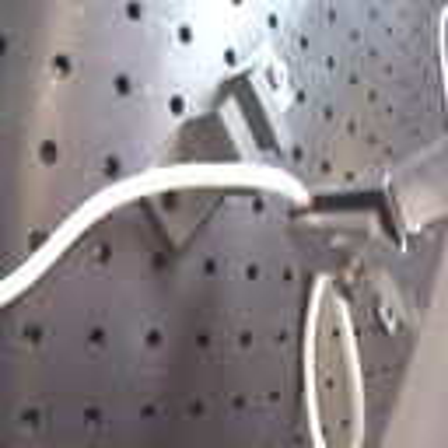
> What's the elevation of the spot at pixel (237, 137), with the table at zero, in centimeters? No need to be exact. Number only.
3
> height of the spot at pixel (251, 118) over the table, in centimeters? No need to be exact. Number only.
2
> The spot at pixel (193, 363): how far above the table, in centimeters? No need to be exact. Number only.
0
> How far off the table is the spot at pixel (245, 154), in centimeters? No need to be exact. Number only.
3
